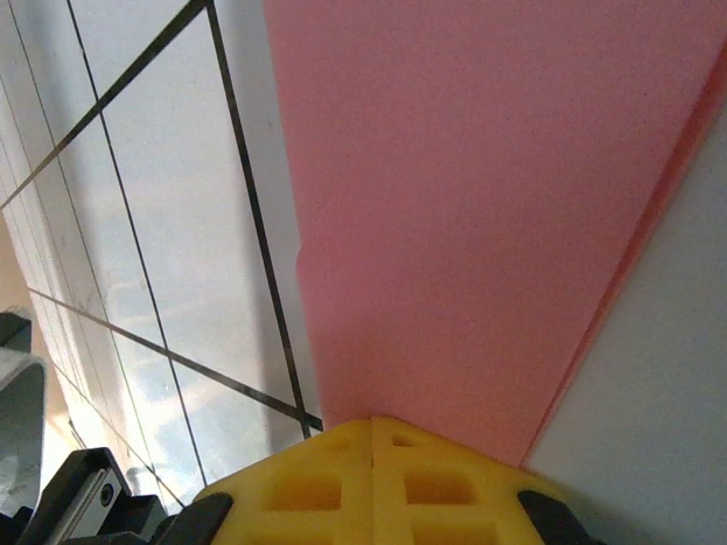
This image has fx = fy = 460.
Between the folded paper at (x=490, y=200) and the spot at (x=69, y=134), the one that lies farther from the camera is the spot at (x=69, y=134).
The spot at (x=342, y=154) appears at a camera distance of 8.1 cm.
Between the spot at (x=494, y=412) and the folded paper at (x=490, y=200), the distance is 3.3 cm.
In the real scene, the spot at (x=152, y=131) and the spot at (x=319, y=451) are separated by 11.3 cm, point to point.
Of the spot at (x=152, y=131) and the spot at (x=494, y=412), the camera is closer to the spot at (x=494, y=412).
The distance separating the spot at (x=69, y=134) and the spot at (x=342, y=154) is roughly 19.6 cm.
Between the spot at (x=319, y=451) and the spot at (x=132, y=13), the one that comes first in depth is the spot at (x=319, y=451).
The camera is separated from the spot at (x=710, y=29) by 4.1 cm.
